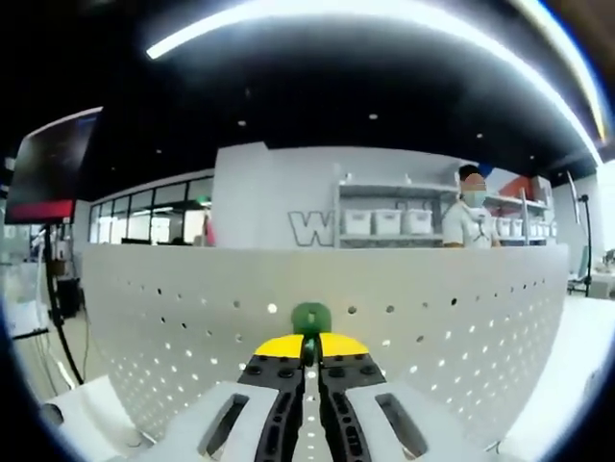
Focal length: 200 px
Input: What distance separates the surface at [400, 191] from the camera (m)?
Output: About 2.20 m.
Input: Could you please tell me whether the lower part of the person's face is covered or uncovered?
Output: The lower part of the person's face is covered by a mask.
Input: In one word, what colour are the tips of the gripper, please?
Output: Yellow
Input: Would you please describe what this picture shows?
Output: A gripper faces a pale panel dotted with holes that has a small green object on it, with a person, shelves of bins and a large letter W on the wall behind.
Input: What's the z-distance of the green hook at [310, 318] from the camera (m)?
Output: About 0.12 m.
